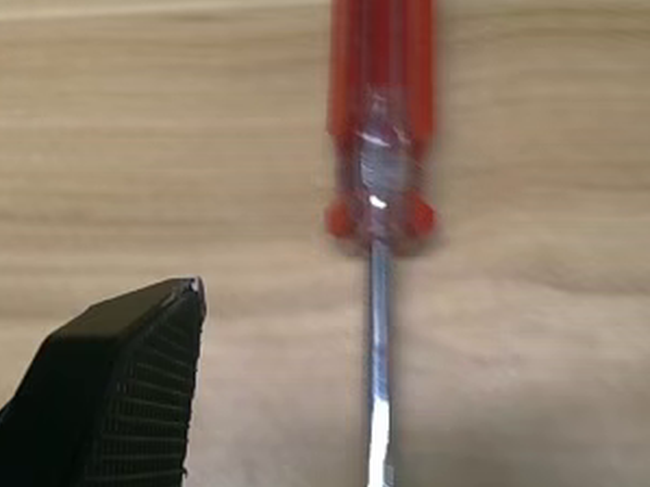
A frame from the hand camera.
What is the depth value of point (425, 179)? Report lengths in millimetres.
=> 183 millimetres
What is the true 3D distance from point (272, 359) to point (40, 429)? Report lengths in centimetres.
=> 10.8 centimetres
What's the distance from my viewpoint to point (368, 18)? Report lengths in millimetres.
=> 186 millimetres
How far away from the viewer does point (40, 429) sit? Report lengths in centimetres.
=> 6.9 centimetres
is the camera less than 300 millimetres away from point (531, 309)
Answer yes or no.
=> yes
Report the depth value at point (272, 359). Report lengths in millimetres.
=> 176 millimetres
